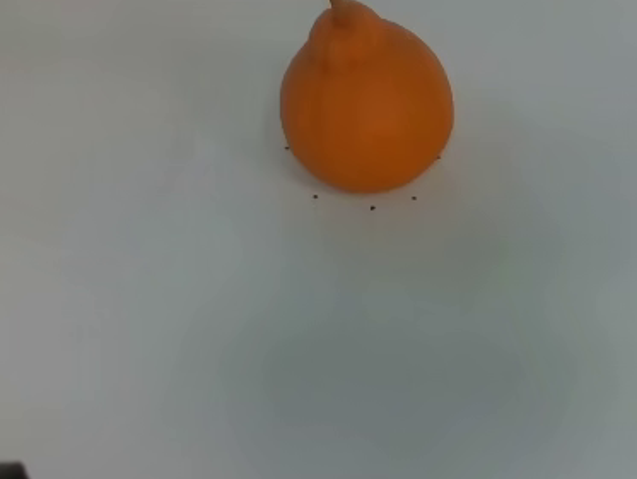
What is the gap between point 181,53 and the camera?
1.892ft

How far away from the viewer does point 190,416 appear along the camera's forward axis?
424 mm

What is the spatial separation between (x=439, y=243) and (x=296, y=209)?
0.237 feet

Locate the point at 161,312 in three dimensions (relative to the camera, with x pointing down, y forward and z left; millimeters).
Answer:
(32, 461, 69)

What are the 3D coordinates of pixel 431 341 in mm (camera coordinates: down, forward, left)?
(43, 436, -48)

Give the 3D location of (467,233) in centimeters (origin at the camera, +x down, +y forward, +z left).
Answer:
(-0.3, 47.4, -6.9)

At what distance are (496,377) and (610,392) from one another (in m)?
0.047

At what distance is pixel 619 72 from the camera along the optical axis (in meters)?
0.536

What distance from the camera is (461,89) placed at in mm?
539

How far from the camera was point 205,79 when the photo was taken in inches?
22.10

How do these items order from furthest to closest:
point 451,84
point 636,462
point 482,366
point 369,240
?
point 451,84, point 369,240, point 482,366, point 636,462

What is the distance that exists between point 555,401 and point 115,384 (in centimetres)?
18.3

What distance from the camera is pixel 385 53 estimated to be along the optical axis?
45.3 cm

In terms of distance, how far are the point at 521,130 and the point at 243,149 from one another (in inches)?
5.54

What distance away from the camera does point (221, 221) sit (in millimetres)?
493

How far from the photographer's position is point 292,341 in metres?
0.443

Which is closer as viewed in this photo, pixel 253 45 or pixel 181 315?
pixel 181 315

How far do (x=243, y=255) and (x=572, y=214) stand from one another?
0.155 metres

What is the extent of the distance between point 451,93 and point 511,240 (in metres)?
0.105

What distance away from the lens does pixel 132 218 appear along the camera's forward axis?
500 mm

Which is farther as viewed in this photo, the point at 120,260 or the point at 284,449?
the point at 120,260

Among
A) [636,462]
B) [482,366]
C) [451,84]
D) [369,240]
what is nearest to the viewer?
[636,462]

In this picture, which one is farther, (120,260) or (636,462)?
(120,260)
